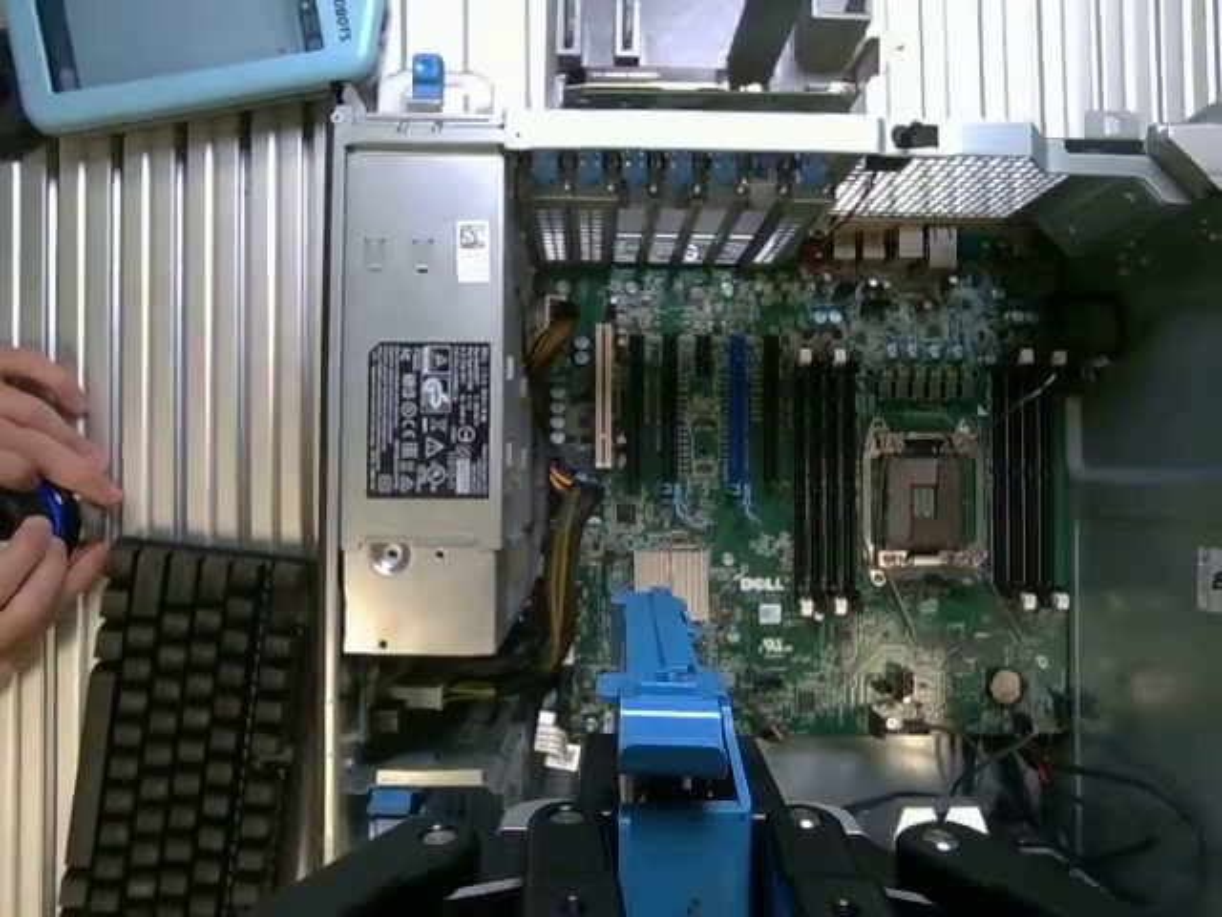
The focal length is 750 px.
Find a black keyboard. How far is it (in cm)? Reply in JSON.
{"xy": [197, 682], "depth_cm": 43.9}
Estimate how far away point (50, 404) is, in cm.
46.3
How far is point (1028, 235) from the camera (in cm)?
44.6
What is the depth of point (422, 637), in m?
0.310
